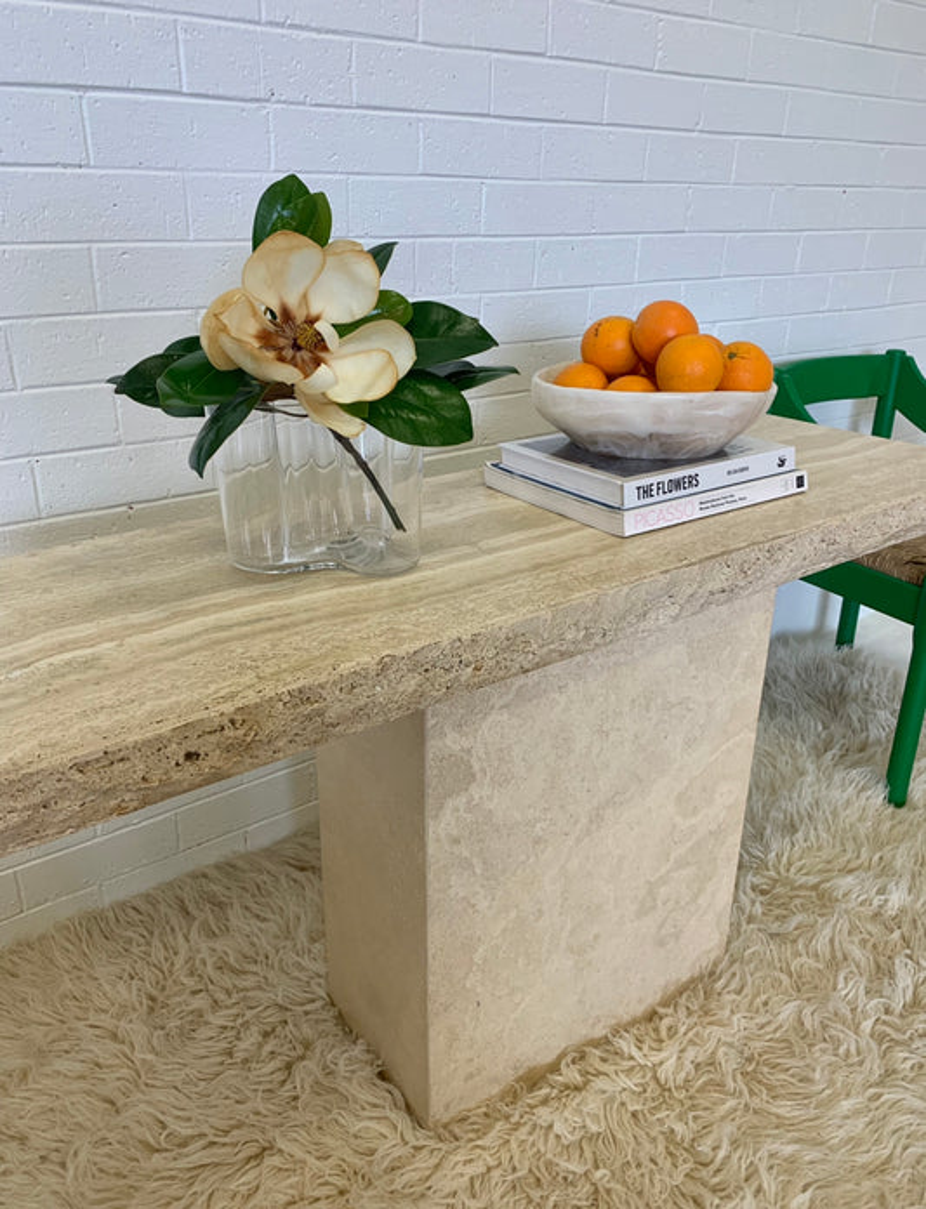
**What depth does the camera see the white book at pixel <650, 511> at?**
Around 1.56 m.

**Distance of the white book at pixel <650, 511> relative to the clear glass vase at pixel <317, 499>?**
That's roughly 0.35 m.

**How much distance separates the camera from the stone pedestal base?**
The stone pedestal base sits about 1.60 m away.

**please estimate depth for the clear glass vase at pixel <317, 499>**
The camera is 1.47 m from the clear glass vase at pixel <317, 499>.

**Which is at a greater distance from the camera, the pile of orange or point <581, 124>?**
Probably point <581, 124>.

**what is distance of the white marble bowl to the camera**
The white marble bowl sits about 1.56 m away.

